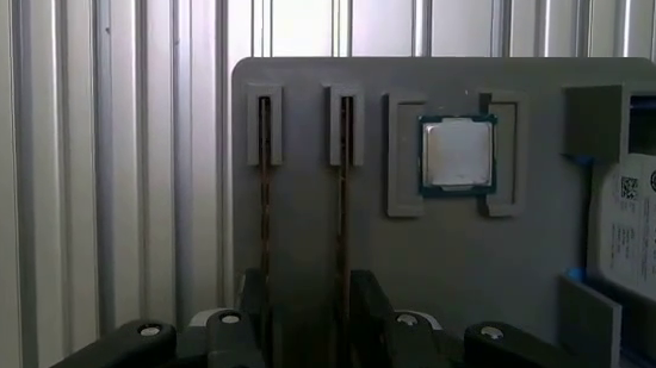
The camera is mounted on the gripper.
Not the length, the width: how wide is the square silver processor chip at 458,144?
3.3 centimetres
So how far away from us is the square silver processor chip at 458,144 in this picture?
21.4 centimetres
